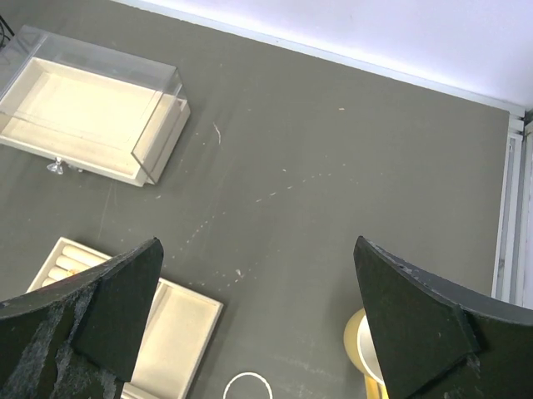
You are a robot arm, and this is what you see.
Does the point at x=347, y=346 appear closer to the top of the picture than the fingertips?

no

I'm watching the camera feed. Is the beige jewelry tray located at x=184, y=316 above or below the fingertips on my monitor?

below

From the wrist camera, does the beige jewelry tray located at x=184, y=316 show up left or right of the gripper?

left

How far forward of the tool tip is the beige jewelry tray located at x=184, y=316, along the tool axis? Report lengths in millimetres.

73

